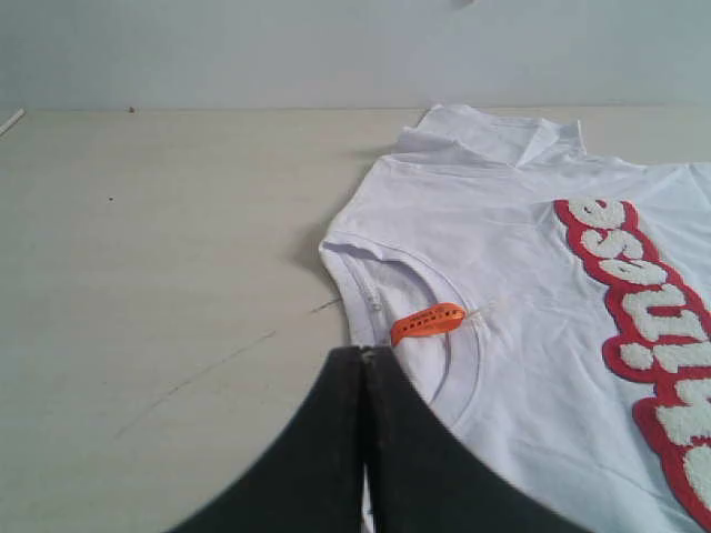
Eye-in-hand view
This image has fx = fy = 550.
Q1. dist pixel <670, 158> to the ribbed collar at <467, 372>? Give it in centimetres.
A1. ~38.0 cm

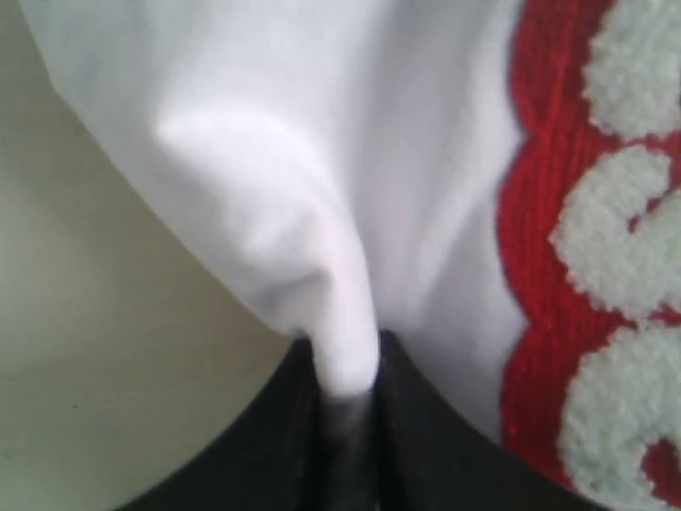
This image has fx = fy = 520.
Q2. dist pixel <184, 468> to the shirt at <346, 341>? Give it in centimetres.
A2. ~4.0 cm

